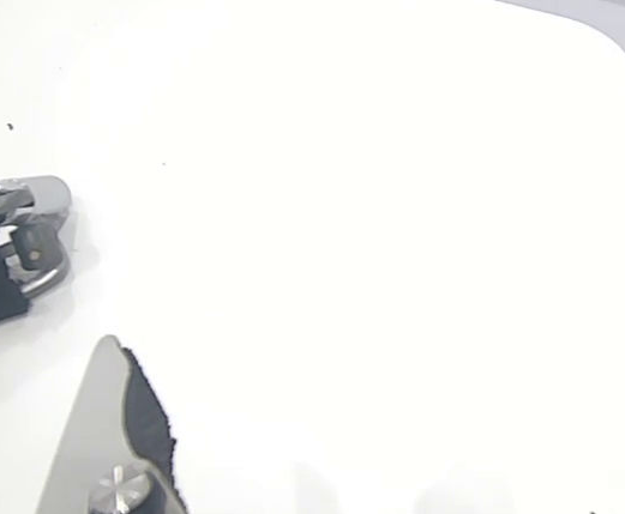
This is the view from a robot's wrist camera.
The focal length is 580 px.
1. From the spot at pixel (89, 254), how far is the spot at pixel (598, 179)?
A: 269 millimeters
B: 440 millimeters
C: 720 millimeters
A: 269 millimeters
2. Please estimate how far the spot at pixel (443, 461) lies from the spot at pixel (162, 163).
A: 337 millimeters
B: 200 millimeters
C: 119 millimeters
B: 200 millimeters
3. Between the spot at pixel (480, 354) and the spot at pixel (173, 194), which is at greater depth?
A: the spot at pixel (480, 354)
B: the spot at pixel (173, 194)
B: the spot at pixel (173, 194)
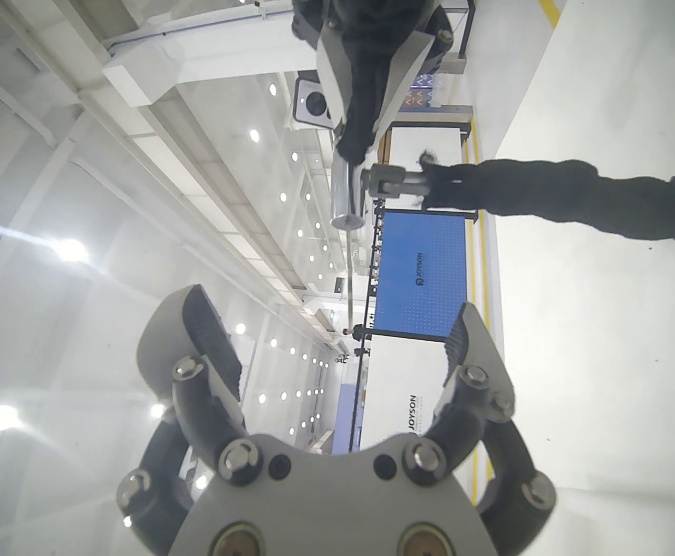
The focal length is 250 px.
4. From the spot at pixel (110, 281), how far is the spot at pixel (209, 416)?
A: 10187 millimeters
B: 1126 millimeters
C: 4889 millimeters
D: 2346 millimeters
C: 4889 millimeters
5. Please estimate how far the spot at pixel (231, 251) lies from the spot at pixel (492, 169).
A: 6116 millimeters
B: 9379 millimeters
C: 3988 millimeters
A: 6116 millimeters
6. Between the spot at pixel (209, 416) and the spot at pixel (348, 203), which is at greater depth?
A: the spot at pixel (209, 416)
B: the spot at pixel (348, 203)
B: the spot at pixel (348, 203)
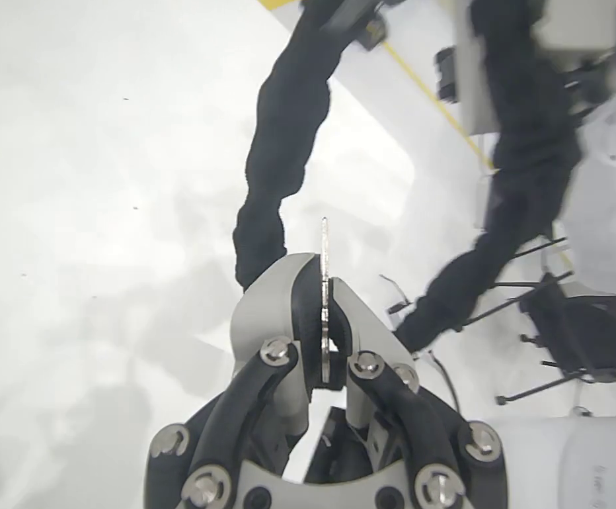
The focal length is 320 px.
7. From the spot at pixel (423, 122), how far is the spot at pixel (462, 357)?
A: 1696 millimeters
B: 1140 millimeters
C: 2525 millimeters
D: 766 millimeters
A: 1696 millimeters
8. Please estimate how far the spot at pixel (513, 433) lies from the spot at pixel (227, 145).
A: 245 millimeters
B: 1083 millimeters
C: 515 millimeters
C: 515 millimeters
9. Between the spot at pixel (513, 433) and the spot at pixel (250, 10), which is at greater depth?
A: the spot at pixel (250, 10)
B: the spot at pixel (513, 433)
A: the spot at pixel (250, 10)
